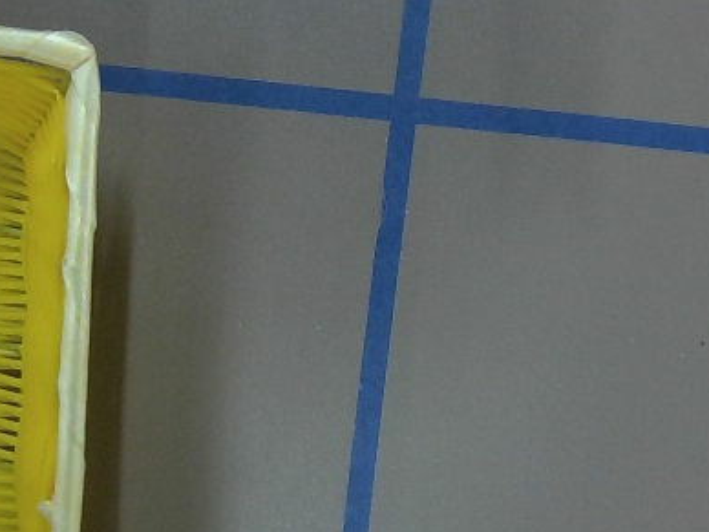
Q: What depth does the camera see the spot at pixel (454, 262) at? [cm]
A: approximately 33.1 centimetres
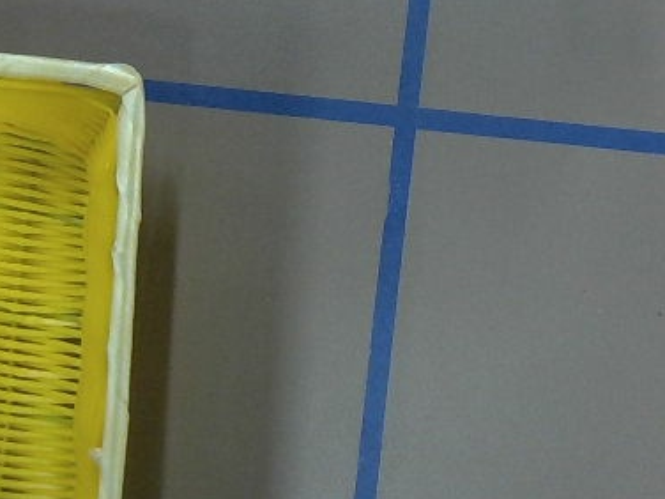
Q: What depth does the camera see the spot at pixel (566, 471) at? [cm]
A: approximately 37.8 centimetres
